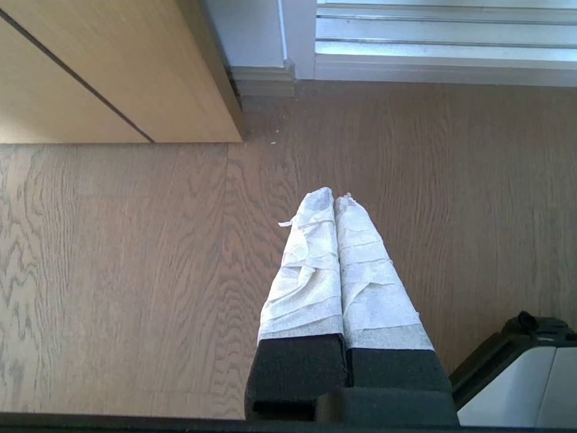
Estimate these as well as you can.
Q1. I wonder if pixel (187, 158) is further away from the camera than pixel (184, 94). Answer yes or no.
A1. Yes.

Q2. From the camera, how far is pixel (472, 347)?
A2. 0.640 metres.

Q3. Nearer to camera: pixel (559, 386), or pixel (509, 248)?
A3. Pixel (559, 386).

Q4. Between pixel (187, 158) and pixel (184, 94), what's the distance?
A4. 0.207 metres.

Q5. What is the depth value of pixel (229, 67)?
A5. 0.641 metres.

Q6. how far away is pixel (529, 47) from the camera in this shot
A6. 0.634 metres.

